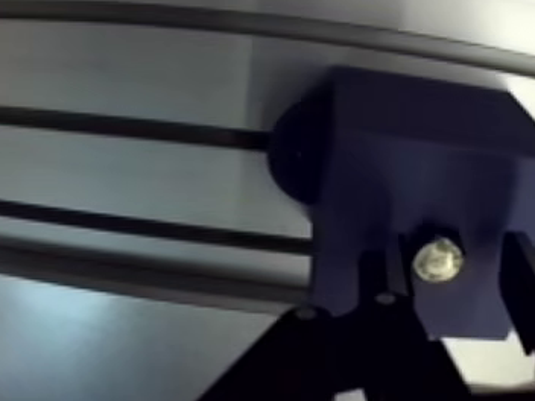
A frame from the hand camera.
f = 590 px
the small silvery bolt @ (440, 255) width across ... 1.5 cm
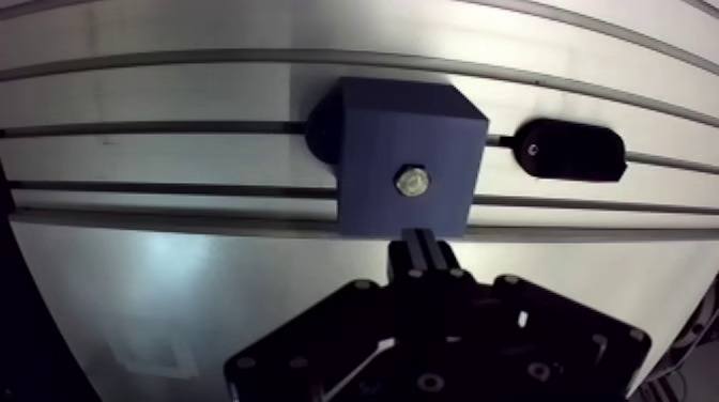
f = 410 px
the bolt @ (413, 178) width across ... 1.9 cm
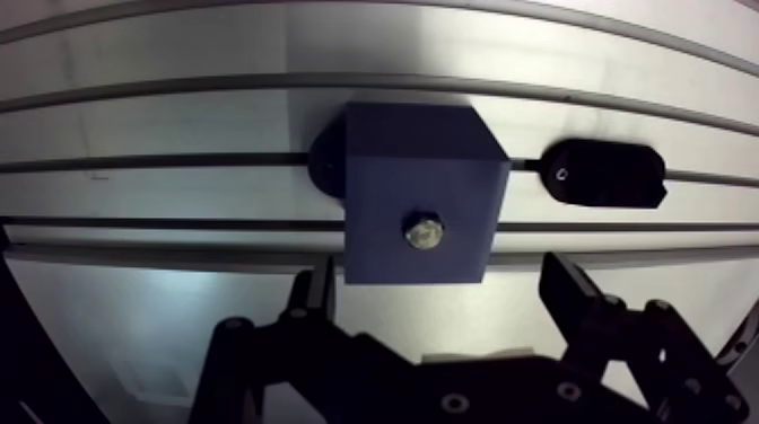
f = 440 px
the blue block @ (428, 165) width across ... 7.3 cm
